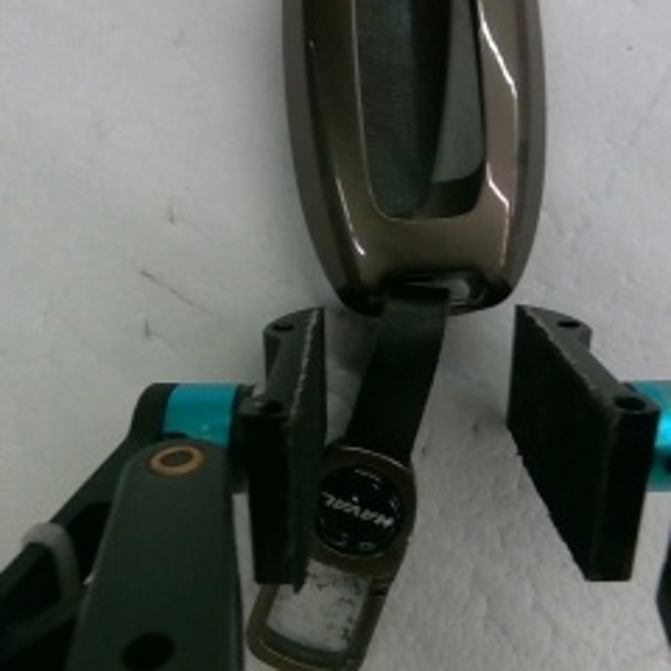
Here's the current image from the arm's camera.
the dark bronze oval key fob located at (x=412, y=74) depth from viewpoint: 9.6 cm
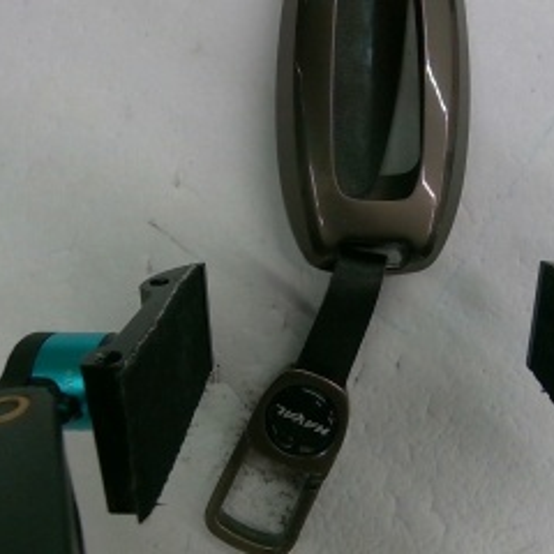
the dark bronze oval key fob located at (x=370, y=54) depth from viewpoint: 10.6 cm
